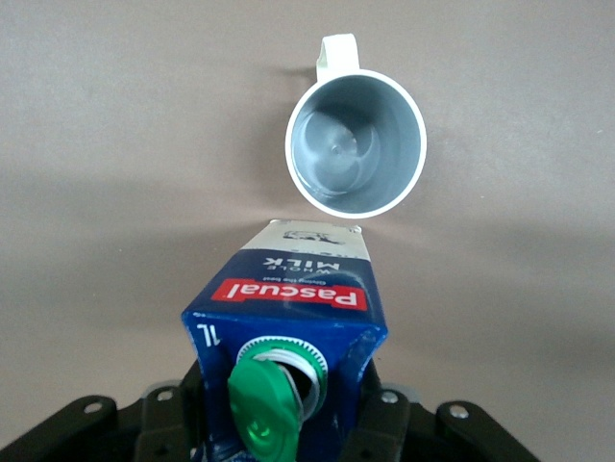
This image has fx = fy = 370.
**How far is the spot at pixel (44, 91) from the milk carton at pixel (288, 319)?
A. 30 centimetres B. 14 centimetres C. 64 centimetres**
A. 30 centimetres

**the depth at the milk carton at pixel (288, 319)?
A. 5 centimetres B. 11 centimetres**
B. 11 centimetres

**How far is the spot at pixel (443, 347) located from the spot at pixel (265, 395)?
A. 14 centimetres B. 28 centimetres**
B. 28 centimetres

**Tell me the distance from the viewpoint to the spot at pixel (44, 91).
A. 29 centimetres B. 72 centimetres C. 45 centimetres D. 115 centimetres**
A. 29 centimetres

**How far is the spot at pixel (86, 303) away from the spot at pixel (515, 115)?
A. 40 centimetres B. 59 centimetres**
A. 40 centimetres

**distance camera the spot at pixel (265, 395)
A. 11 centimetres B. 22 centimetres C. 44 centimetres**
A. 11 centimetres

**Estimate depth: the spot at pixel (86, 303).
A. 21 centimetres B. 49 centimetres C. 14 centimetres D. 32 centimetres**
D. 32 centimetres

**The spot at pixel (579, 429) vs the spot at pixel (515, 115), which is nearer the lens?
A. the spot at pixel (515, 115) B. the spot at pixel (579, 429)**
A. the spot at pixel (515, 115)

